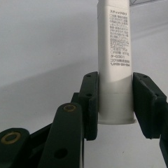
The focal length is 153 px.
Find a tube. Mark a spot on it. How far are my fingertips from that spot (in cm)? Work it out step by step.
Where the fingertips would meet: pixel (118, 86), depth ~ 11.2 cm
Tube: pixel (114, 63), depth ~ 9.8 cm
Ahead = object depth - fingertip depth = 9.8 - 11.2 = -1.4 cm
Right of the fingertips ~ -0.4 cm
Down from the fingertips ~ -1.5 cm
Total distance = sqrt(ahead**2 + right**2 + down**2) = sqrt((-1.4)**2 + (-0.4)**2 + (-1.5)**2) = 2.1 cm
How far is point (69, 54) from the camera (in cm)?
15.6
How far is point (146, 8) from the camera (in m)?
0.209
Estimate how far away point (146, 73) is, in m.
0.191
